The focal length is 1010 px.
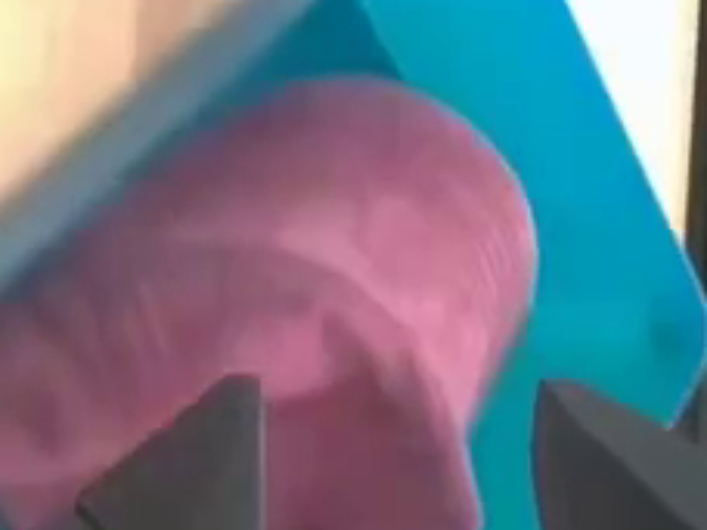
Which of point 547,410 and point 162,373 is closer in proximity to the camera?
point 547,410

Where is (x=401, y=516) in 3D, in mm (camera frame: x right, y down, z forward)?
(9, 47, 191)

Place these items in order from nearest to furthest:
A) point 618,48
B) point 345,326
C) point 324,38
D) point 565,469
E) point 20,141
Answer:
point 565,469 → point 345,326 → point 20,141 → point 324,38 → point 618,48

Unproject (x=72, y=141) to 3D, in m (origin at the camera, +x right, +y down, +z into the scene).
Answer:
(-0.074, -0.033, 0.260)

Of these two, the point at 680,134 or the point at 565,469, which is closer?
the point at 565,469

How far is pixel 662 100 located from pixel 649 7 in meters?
0.040

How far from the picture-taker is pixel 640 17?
423mm

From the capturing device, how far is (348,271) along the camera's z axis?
7.84 inches

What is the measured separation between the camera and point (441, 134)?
0.258 m

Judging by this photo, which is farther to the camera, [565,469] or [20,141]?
[20,141]

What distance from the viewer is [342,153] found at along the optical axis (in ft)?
0.781

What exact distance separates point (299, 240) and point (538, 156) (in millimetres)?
135

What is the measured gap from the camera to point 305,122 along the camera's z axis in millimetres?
249

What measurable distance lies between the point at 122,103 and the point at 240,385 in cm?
18.3

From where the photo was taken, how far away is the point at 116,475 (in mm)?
79

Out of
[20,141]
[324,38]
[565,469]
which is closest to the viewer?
[565,469]

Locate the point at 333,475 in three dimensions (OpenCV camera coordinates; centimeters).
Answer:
(-0.4, 4.0, 19.3)

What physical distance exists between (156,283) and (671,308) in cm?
18.6

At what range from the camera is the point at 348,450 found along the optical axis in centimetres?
19.3

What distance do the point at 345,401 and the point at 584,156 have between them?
0.482 feet

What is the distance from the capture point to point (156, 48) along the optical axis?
0.275 meters

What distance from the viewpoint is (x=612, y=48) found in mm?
411

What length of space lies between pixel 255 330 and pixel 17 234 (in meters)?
0.067
